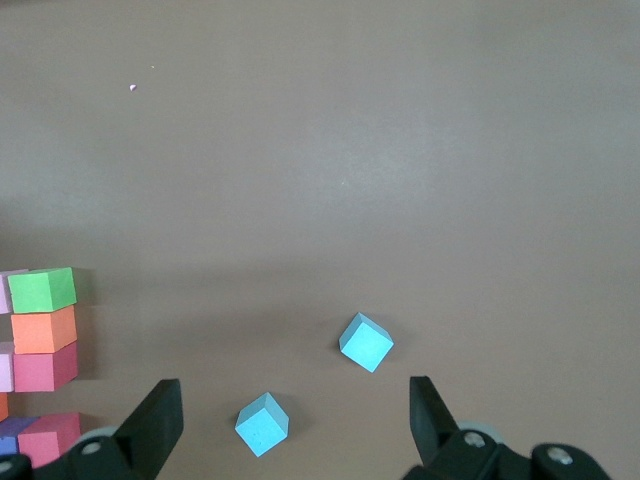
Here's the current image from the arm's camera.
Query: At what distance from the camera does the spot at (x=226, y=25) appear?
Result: 0.604 m
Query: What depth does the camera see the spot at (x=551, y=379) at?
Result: 0.667 m
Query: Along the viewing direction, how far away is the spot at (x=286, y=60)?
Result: 0.611 m
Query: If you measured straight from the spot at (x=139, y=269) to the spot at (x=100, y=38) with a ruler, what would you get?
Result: 0.370 m
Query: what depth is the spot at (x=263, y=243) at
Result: 0.636 m
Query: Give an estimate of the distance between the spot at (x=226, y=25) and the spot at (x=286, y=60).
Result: 0.108 m
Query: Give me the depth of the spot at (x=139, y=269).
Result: 0.636 m
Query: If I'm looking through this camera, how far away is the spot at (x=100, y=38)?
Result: 0.602 m
